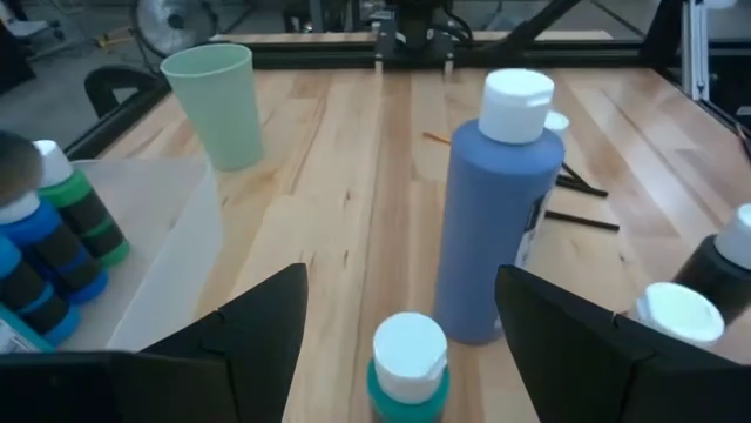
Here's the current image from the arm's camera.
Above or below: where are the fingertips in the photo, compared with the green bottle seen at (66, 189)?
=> below
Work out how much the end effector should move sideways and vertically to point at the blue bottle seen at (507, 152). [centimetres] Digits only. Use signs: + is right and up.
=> 4.4, 2.6
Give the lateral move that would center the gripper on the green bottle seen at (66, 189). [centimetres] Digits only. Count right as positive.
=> -22.3
